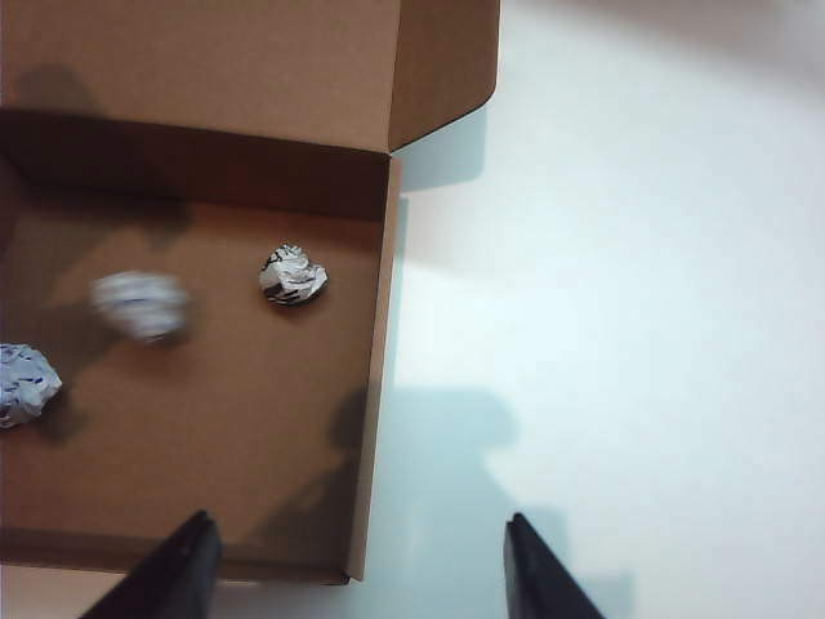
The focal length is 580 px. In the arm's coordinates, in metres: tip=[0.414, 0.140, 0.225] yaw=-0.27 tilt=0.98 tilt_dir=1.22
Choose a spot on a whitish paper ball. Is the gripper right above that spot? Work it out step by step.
Whitish paper ball: pixel (30, 381)
Going straight down, the gripper lands at: (353, 554)
Offset right in the picture ≈ -0.148 m
Offset up in the picture ≈ 0.068 m
Picture right, in the arm's axes = (cos(yaw), sin(yaw)) = (cos(-0.27), sin(-0.27)) = (0.964, -0.267)
Picture up, in the arm's axes = (-sin(yaw), cos(yaw)) = (0.267, 0.964)
Move = offset right × picture right + offset up × picture up = -0.148 × (0.964, -0.267) + 0.068 × (0.267, 0.964) = (-0.125, 0.105) m
Goal = tip + move = (0.414, 0.140) + (-0.125, 0.105) = (0.289, 0.245) m
Distance to move = √((-0.125)² + 0.105²) = 0.163 m
Lined up (within 0.02 m)? 0.163 ≥ 0.02, so no
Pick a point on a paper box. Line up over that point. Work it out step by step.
Paper box: pixel (182, 136)
Going straight down, the gripper lands at: (353, 554)
Offset right in the picture ≈ -0.093 m
Offset up in the picture ≈ 0.181 m
Picture right, in the arm's axes = (cos(yaw), sin(yaw)) = (cos(-0.27), sin(-0.27)) = (0.964, -0.267)
Picture up, in the arm's axes = (-sin(yaw), cos(yaw)) = (0.267, 0.964)
Move = offset right × picture right + offset up × picture up = -0.093 × (0.964, -0.267) + 0.181 × (0.267, 0.964) = (-0.041, 0.199) m
Goal = tip + move = (0.414, 0.140) + (-0.041, 0.199) = (0.373, 0.339) m
Distance to move = √((-0.041)² + 0.199²) = 0.203 m
Lined up before moving (within 0.02 m)? 0.203 ≥ 0.02, so no
